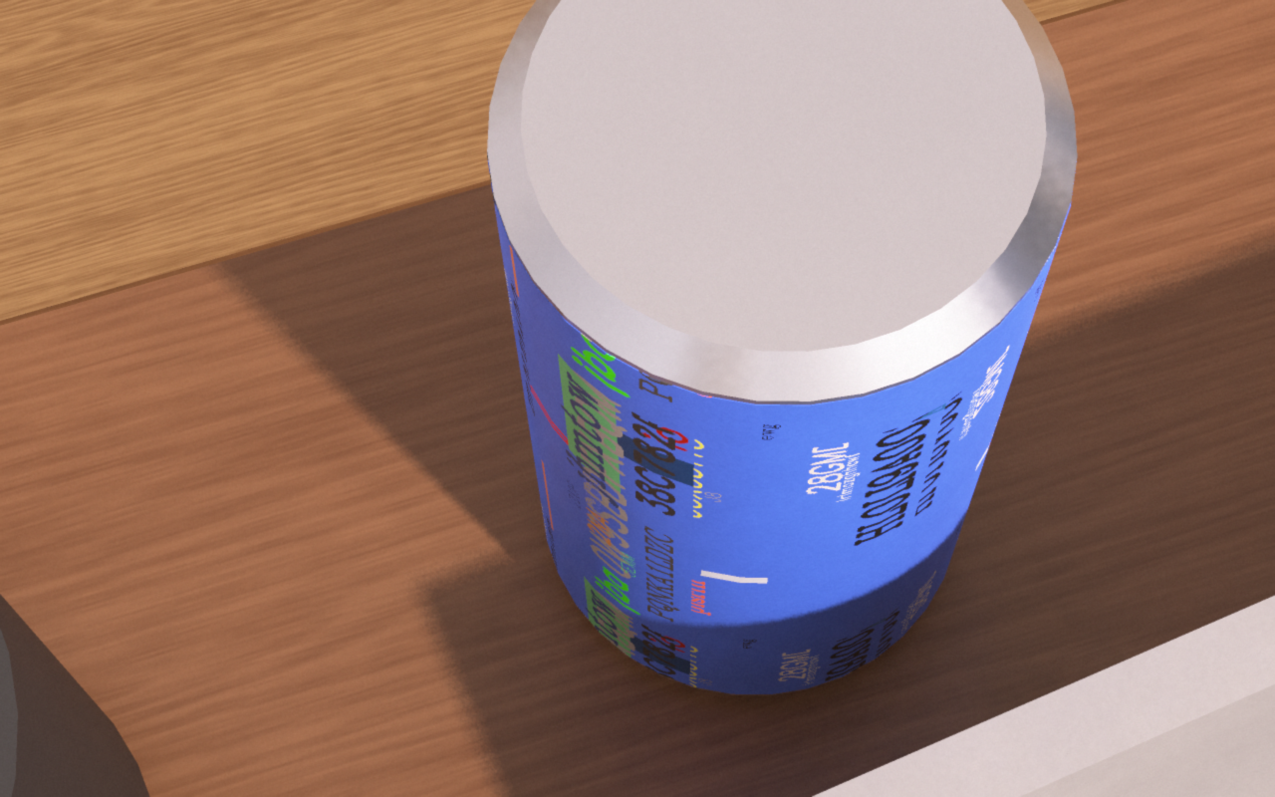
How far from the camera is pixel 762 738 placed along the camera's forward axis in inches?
13.60

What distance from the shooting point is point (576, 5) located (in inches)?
10.03

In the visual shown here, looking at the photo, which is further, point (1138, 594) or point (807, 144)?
point (1138, 594)

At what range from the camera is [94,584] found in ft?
1.172

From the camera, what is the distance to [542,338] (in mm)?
258

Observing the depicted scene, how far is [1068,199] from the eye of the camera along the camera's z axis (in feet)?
0.814

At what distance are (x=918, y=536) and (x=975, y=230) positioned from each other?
0.218 ft

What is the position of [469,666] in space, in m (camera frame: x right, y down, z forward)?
(-0.026, 0.042, 0.351)

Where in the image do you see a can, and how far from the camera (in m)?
[770, 307], 0.239 m

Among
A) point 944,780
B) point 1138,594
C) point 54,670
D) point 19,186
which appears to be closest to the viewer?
point 944,780

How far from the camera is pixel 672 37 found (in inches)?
9.95

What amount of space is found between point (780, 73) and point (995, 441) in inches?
5.06

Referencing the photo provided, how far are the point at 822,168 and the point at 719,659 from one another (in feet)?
0.340

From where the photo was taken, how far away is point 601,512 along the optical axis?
29.4cm

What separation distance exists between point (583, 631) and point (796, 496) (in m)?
0.095

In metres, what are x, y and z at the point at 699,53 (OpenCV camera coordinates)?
(0.007, -0.039, 0.252)

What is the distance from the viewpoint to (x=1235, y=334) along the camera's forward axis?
371mm

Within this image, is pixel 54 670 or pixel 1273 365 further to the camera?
pixel 1273 365
